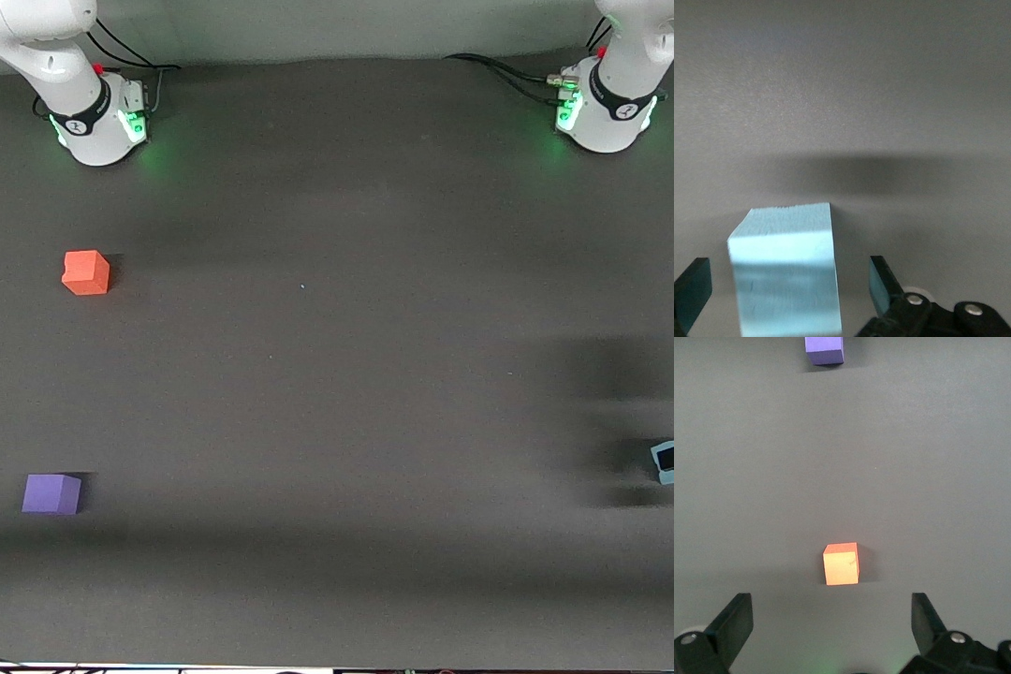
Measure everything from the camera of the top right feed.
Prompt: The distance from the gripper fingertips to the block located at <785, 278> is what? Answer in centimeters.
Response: 1.9 centimeters

